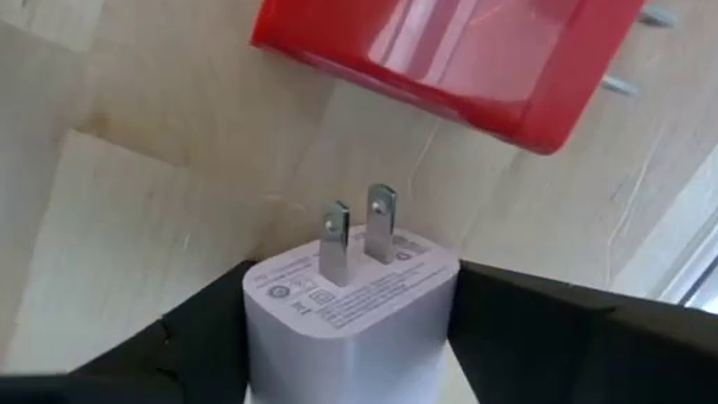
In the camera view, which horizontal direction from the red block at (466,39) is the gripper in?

Left

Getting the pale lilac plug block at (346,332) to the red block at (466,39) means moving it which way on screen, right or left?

Right

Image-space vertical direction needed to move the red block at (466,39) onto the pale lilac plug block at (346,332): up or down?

Down

